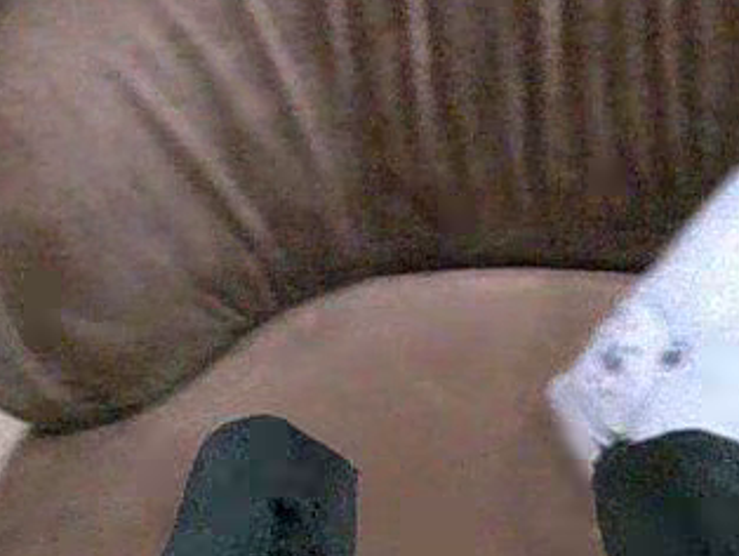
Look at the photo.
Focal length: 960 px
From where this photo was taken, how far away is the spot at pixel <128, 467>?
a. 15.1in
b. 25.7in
b.
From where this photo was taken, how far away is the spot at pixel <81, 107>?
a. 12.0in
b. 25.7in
b.
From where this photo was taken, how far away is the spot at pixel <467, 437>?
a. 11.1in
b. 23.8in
b.
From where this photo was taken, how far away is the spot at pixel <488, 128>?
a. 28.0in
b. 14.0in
a.
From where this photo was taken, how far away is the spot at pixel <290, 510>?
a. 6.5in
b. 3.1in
b.
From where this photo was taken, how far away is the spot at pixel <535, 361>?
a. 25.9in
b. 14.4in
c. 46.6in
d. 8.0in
a.
